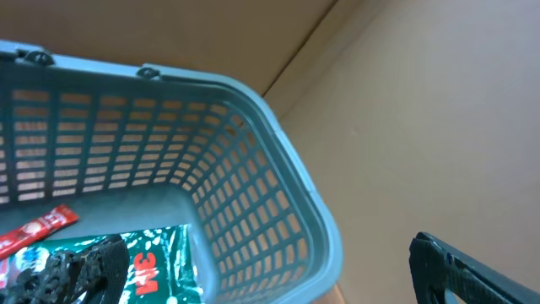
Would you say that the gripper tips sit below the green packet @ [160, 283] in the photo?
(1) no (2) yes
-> 1
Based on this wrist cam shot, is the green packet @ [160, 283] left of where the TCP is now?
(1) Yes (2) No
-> 1
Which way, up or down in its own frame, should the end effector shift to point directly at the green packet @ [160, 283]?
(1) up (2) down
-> 2
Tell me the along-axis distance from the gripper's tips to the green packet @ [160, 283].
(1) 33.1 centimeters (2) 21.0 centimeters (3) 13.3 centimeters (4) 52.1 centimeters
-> 2
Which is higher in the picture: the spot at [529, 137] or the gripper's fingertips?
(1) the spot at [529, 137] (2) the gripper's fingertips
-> 1
